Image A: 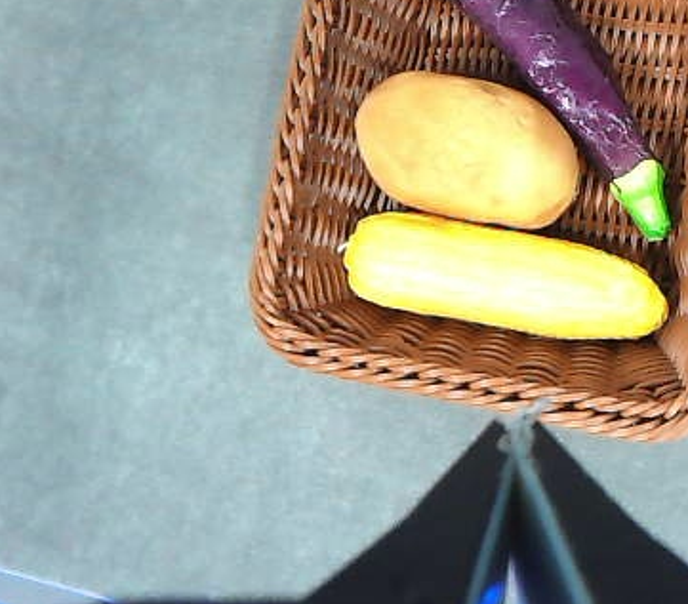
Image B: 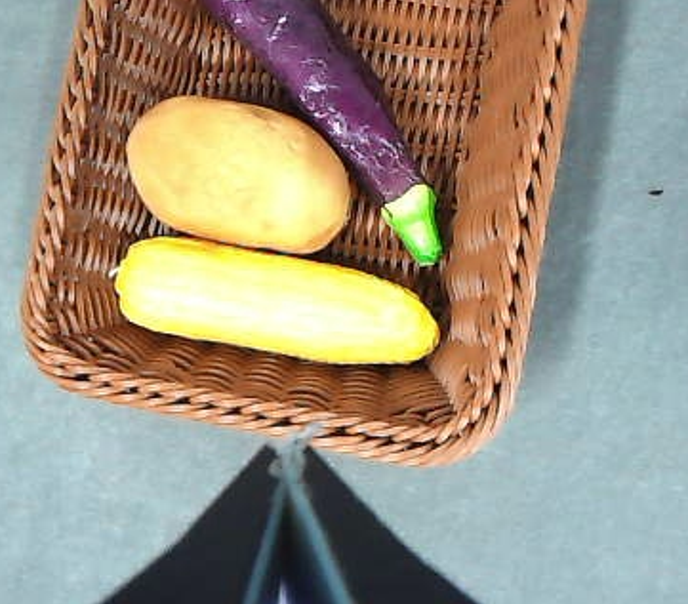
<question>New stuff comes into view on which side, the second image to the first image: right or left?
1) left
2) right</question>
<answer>1</answer>
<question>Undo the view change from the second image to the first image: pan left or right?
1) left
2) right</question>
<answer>2</answer>
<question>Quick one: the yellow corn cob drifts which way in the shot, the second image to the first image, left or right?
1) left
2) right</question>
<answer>2</answer>
